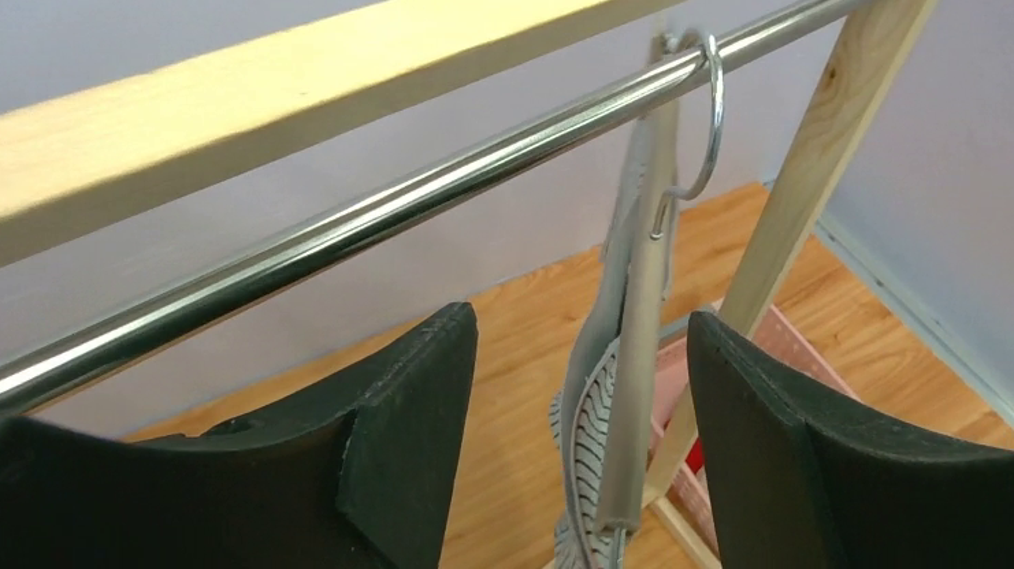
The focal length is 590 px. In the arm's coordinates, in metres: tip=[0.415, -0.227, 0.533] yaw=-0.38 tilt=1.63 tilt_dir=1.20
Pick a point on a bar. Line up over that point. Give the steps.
Bar: at (111, 343)
Going straight down, the gripper lands: below the picture
Offset right in the picture ~ -0.073 m
Offset up in the picture ~ -0.039 m (as if seen from straight overhead; perspective puts the point's pixel above the landing spot)
Picture right, in the arm's axes = (cos(yaw), sin(yaw)) = (cos(-0.38), sin(-0.38)) = (0.929, -0.371)
Picture up, in the arm's axes = (-sin(yaw), cos(yaw)) = (0.371, 0.929)
Move = offset right * picture right + offset up * picture up = -0.073 * (0.929, -0.371) + (-0.039) * (0.371, 0.929) = (-0.082, -0.009) m
Target = tip + move = (0.415, -0.227) + (-0.082, -0.009) = (0.333, -0.236) m
Distance to move = sqrt((-0.082)**2 + (-0.009)**2) = 0.082 m
Lined up already (within 0.02 m)? 0.082 >= 0.02, so no
